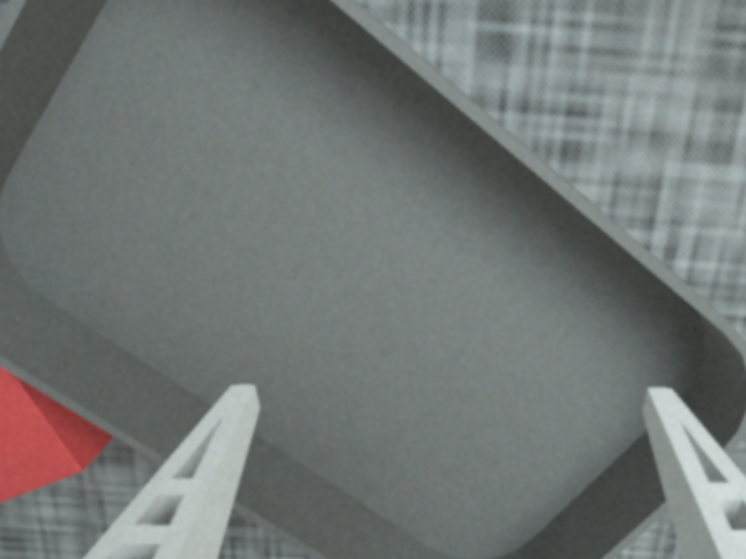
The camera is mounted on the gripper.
Along where the gripper points, the separation between its tips and the tray seen at (311, 266) is 11 cm.
The distance from the fingertips to the block seen at (2, 431) is 18 cm.
Laterally, the tray seen at (311, 266) lies away from the gripper tips by 5 cm left.
The gap from the gripper tips to pixel (281, 194) is around 13 cm.
The sideways correction needed to align the end effector with pixel (371, 356) is 3 cm left.
